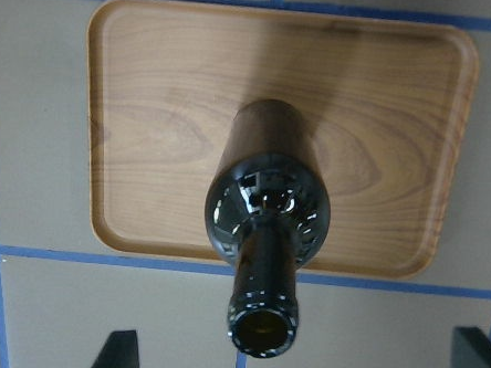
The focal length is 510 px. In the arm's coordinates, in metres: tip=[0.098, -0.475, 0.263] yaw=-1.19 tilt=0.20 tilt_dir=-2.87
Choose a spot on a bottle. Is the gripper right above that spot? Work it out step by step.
Bottle: at (267, 206)
Where the gripper would land: (281, 205)
Error right in the picture: about -0.008 m
Error up in the picture: about 0.000 m
Picture right, in the arm's axes = (cos(yaw), sin(yaw)) = (cos(-1.19), sin(-1.19)) = (0.372, -0.928)
Picture up, in the arm's axes = (-sin(yaw), cos(yaw)) = (0.928, 0.372)
Move = error right * picture right + error up * picture up = -0.008 * (0.372, -0.928) + 0.000 * (0.928, 0.372) = (-0.003, 0.007) m
Goal = tip + move = (0.098, -0.475) + (-0.003, 0.007) = (0.095, -0.468) m
Distance to move = sqrt((-0.003)^2 + 0.007^2) = 0.008 m
Lined up (within 0.02 m)? 0.008 < 0.02, so yes
